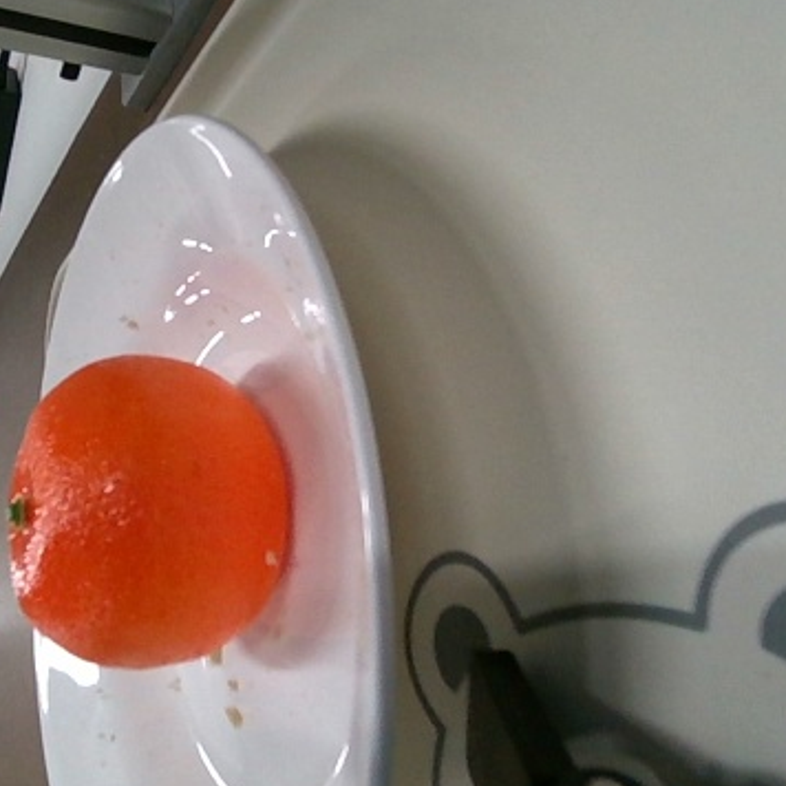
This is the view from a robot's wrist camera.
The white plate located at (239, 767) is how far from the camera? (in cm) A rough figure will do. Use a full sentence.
The camera is separated from the white plate located at (239, 767) by 22 cm.

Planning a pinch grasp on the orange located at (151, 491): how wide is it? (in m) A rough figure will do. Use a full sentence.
The orange located at (151, 491) has a width of 0.06 m.

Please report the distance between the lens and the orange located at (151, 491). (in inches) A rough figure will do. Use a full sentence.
The range from the camera to the orange located at (151, 491) is 7 in.

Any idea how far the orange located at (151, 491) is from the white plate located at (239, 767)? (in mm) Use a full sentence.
The vector from the orange located at (151, 491) to the white plate located at (239, 767) has a length of 94 mm.

